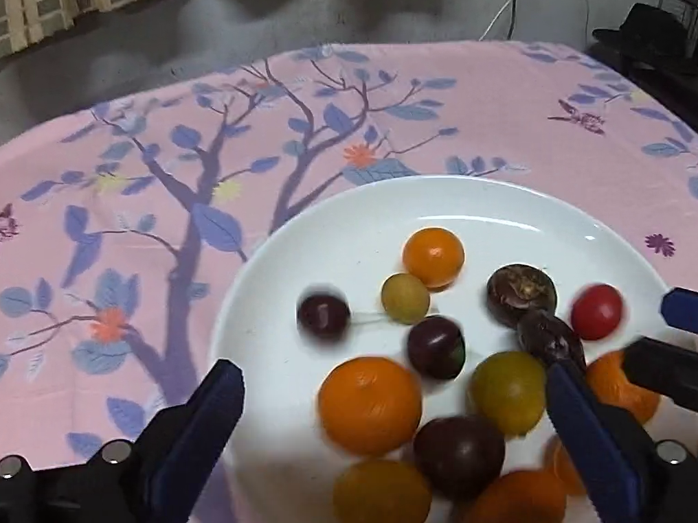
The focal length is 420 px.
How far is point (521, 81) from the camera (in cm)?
47.1
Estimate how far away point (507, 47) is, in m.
0.543
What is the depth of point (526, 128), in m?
0.397
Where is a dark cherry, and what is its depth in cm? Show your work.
Position in the image: (435, 352)
Endpoints: (435, 316), (435, 379)
Size in pixels = 379 − 316 = 63 px
Physical size ≈ 3.0 cm
Depth = focal length × physical size / size in pixels = 420 × 3.0 / 63 = 20.0 cm
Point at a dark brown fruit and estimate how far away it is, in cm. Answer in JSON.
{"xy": [458, 451], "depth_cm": 14.7}
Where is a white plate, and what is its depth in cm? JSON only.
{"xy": [347, 243], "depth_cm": 25.7}
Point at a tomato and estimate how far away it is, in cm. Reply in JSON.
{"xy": [599, 305], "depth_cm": 20.4}
